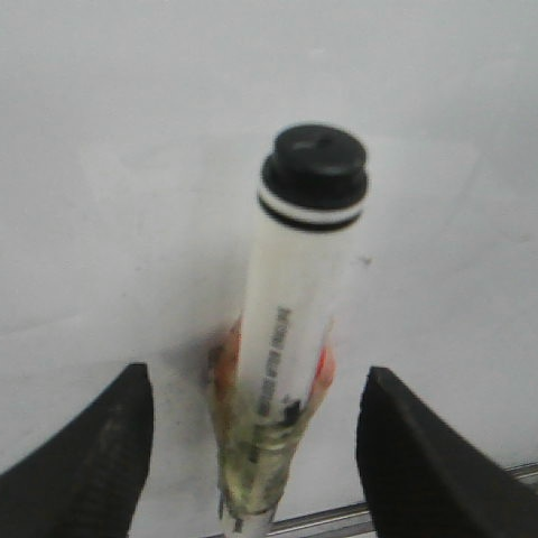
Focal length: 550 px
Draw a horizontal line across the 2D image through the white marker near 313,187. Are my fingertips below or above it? below
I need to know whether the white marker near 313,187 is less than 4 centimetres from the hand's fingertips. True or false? false
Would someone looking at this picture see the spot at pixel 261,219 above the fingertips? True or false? true
